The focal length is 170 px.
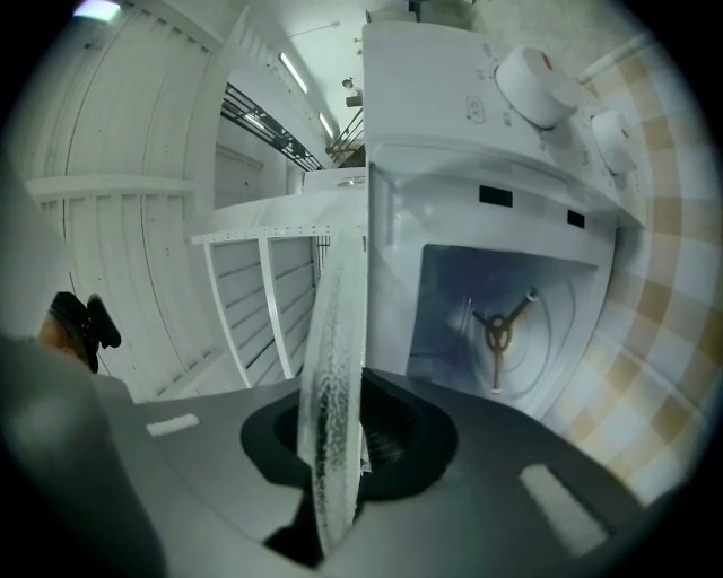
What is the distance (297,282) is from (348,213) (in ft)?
1.81

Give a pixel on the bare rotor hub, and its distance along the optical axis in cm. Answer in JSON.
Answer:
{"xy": [497, 333], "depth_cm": 23.6}

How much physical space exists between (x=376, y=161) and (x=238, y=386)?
3029mm

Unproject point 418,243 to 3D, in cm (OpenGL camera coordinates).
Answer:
(3.4, 2.4, -9.2)

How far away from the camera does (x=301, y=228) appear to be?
25.95 inches

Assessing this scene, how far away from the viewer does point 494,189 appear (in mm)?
76

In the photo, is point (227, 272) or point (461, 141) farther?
point (227, 272)

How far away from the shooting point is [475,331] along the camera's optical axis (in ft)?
1.03

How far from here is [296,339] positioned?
3.637 feet

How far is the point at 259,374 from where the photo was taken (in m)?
1.24

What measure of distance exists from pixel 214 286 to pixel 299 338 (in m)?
0.66

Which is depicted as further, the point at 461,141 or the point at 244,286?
the point at 244,286

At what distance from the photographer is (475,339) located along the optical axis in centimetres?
30.8

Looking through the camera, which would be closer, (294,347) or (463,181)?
(463,181)

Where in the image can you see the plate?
(337, 329)

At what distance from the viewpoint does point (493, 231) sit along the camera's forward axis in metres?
0.08

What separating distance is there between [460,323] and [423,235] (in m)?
0.36

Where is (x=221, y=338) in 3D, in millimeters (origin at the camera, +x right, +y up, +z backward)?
(-1763, -669, -1804)

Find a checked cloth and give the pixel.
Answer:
(661, 283)

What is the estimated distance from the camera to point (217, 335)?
5.754ft
